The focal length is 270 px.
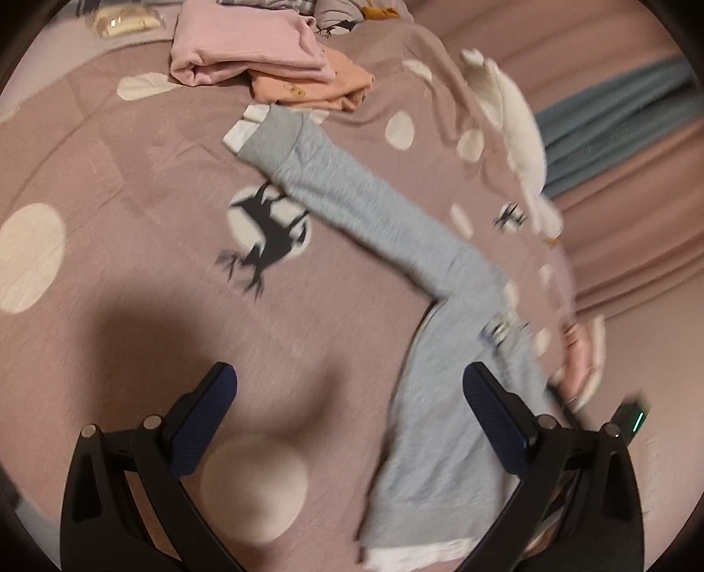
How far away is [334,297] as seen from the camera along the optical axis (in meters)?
0.213

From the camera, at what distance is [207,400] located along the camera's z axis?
0.081 metres

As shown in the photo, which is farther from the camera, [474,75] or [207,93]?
[474,75]

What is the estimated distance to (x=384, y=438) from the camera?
193mm

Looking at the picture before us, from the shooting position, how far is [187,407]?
71 mm

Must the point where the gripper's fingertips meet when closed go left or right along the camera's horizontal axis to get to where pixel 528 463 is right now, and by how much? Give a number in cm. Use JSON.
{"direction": "right", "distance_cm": 5.1}

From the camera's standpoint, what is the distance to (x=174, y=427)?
6.1cm

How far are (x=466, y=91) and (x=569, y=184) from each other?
984mm

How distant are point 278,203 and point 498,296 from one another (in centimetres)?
42.2

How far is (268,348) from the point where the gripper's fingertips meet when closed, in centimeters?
6.2

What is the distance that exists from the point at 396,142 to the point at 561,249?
47.92 inches

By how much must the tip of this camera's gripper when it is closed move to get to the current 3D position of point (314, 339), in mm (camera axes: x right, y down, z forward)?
(-27, 1, 56)

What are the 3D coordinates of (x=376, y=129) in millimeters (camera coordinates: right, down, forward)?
(36, -240, 357)

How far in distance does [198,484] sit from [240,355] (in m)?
0.085

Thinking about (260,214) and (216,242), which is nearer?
(216,242)

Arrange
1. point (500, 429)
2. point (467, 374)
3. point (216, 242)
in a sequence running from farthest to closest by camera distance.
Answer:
point (216, 242) → point (467, 374) → point (500, 429)

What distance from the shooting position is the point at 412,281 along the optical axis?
11.43 inches

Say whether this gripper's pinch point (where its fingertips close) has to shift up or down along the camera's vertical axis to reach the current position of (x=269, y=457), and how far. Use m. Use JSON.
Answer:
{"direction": "down", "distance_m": 0.067}

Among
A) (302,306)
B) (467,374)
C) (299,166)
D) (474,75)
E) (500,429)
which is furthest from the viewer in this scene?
(474,75)

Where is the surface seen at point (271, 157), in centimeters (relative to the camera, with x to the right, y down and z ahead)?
(-6.9, -11.1, 20.2)

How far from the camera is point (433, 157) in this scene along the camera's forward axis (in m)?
0.443

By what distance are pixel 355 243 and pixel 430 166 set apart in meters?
0.293

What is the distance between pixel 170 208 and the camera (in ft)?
0.474

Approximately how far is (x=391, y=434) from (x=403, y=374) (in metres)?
0.057

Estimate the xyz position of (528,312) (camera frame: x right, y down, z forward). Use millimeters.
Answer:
(419, 57, 549)

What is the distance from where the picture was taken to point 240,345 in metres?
0.151

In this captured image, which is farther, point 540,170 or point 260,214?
point 540,170
